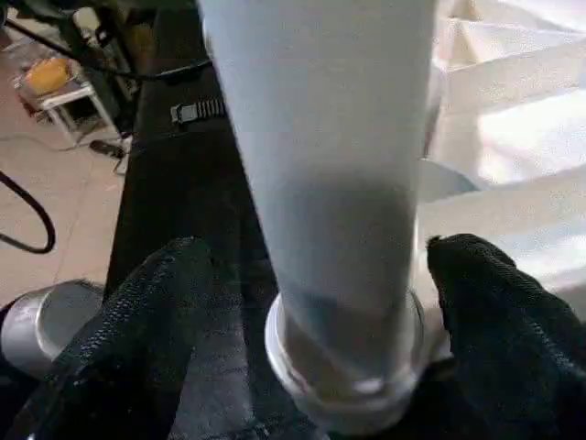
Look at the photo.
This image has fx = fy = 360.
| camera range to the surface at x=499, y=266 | 8 centimeters |
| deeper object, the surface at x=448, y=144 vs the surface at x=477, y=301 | the surface at x=448, y=144 |
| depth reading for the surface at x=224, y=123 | 38 centimeters |
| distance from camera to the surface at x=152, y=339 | 7 centimeters |
